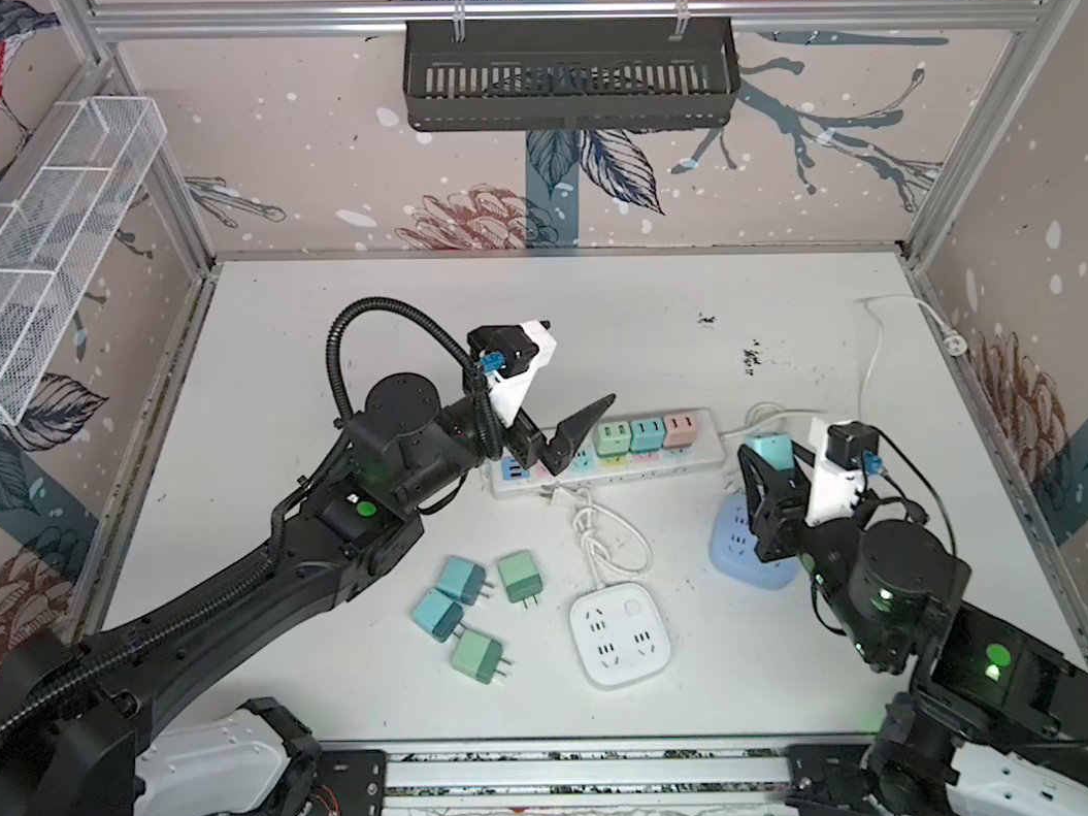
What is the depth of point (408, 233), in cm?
125.4
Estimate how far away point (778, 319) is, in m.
1.139
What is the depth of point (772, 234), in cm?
126.2
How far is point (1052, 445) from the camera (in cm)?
95.8
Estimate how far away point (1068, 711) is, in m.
0.509
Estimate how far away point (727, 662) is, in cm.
82.7
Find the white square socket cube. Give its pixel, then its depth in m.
(620, 631), 0.824 m
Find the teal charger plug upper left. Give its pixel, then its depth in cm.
(463, 579), 87.1 cm
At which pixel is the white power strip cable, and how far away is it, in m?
(956, 346), 1.144 m
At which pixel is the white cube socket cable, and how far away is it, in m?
(608, 536), 0.924 m
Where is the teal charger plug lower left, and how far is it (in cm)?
(439, 615), 84.1 cm
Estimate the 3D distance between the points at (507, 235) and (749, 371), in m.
0.447
